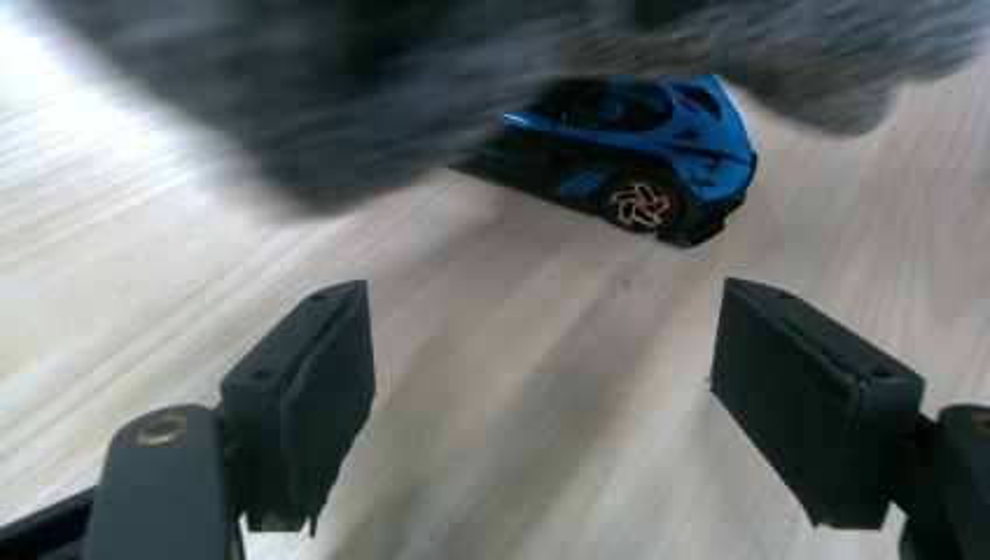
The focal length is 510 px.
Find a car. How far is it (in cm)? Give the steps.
Location: (631, 148)
Edges: (538, 105), (749, 181)
Apparent size = √((749 − 538)² + (181 − 105)²) = 224 px
True size ≈ 6.3 cm
Depth = focal length × true size ÷ apparent size = 510 × 6.3 ÷ 224 = 14.3 cm
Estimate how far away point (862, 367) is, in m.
0.06
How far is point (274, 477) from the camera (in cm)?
6.1
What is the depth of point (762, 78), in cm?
8.7
